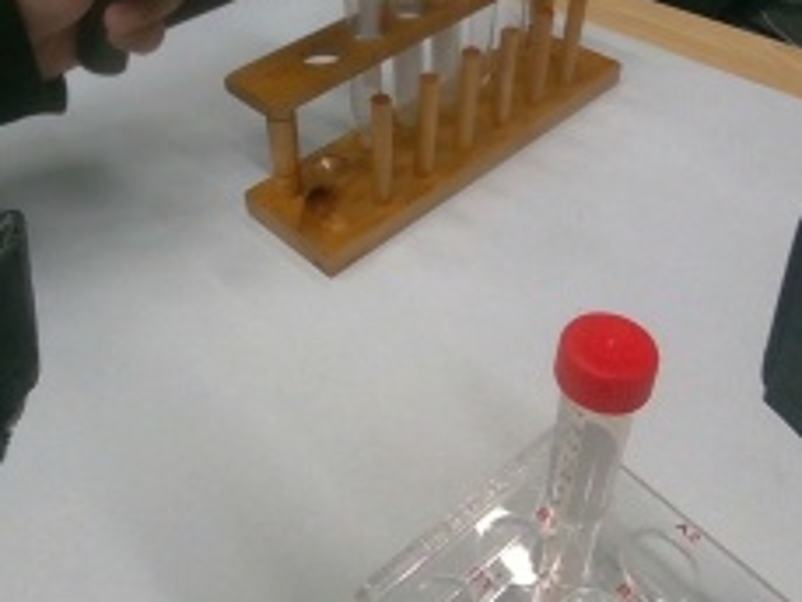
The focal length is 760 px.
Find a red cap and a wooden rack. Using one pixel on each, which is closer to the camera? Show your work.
Red cap: pixel (607, 348), depth ≈ 16.3 cm
Wooden rack: pixel (341, 194), depth ≈ 38.5 cm
Compare the depths: 16.3 < 38.5
Answer: red cap
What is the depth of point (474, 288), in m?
0.35
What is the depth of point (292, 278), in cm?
36.3
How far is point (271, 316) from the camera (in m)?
0.35
